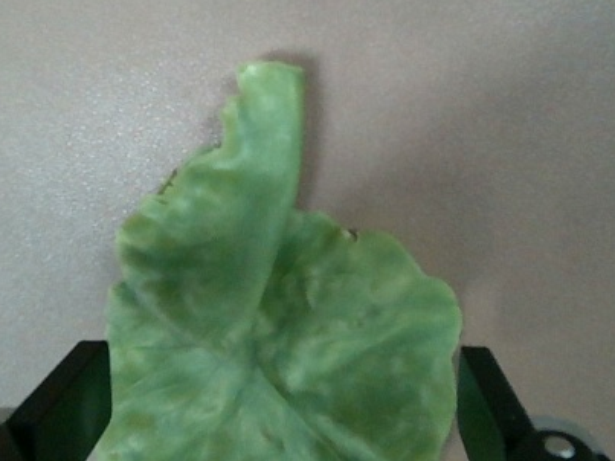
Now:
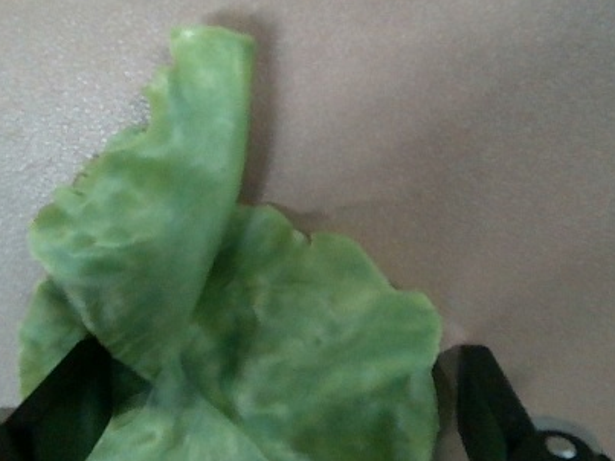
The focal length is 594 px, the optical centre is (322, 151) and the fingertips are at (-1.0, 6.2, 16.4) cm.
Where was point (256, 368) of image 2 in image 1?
[306, 348]
